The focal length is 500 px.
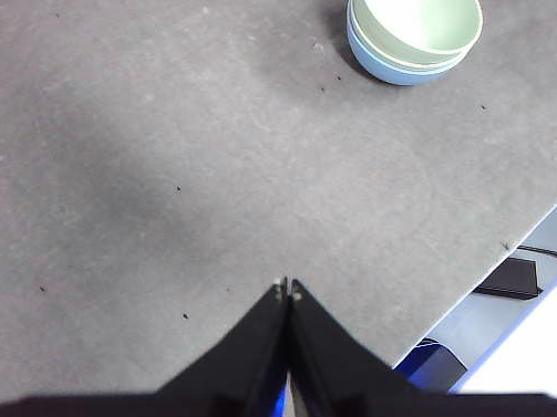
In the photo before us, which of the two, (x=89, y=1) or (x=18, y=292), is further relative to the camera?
(x=89, y=1)

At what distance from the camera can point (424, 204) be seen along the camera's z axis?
513 mm

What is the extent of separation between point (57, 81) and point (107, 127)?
0.247 ft

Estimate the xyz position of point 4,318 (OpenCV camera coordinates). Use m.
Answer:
(-0.230, 0.092, 0.432)

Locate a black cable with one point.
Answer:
(547, 252)

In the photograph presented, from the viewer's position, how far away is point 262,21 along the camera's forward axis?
57.0cm

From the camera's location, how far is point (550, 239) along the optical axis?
1.35 m

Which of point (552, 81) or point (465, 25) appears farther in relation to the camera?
point (552, 81)

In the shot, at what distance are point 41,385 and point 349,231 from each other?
29.8cm

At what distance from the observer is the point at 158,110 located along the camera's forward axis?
516mm

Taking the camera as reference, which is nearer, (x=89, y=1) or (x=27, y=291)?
(x=27, y=291)

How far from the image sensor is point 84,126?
50.1 cm

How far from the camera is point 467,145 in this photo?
54.3cm

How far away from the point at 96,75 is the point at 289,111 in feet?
0.66

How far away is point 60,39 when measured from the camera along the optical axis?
1.748ft

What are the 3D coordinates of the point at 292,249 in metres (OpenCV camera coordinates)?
(0.014, 0.039, 0.480)

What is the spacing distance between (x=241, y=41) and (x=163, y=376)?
0.36 meters

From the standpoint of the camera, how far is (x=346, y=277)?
47.7 cm
